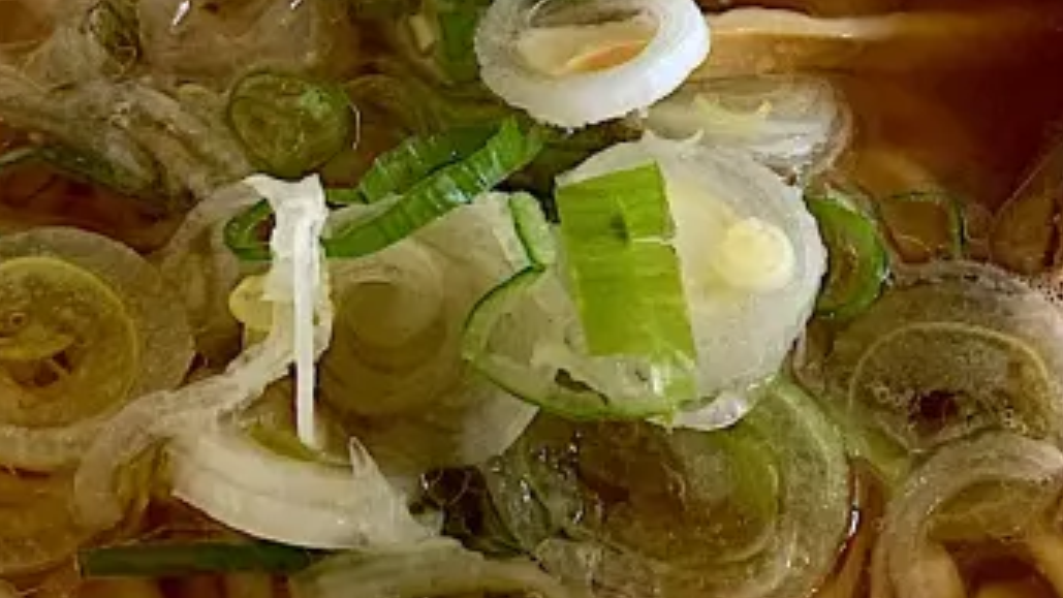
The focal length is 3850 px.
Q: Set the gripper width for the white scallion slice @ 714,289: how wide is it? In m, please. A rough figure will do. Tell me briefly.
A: The white scallion slice @ 714,289: about 0.02m.
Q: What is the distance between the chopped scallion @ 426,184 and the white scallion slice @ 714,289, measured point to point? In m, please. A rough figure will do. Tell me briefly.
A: My estimate is 0.02m.
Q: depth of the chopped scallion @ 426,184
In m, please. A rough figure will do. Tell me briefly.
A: Maybe 0.24m.
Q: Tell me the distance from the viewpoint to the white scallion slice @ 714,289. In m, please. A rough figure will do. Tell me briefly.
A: It's about 0.25m away.
